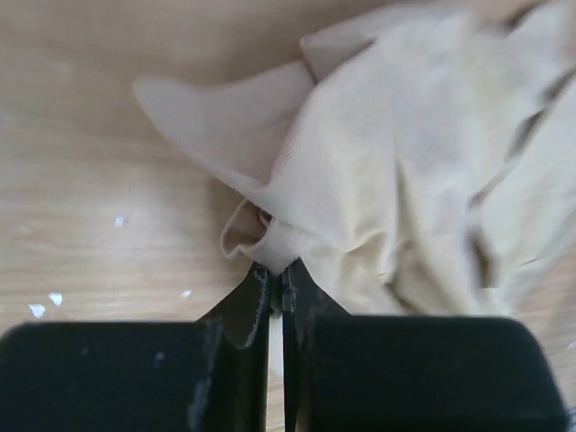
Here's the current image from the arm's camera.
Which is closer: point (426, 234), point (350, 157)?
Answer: Point (350, 157) is closer.
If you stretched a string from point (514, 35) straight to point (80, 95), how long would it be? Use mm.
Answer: Approximately 237 millimeters.
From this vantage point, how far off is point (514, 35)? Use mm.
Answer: The camera is 222 millimeters from point (514, 35).
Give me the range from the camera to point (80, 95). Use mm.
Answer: 152 millimeters or so.
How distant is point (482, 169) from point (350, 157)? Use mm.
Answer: Straight line: 113 millimeters.
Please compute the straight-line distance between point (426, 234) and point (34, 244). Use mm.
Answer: About 211 millimeters apart.
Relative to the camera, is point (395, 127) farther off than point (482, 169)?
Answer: No
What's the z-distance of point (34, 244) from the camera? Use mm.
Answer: I'd estimate 170 millimeters.
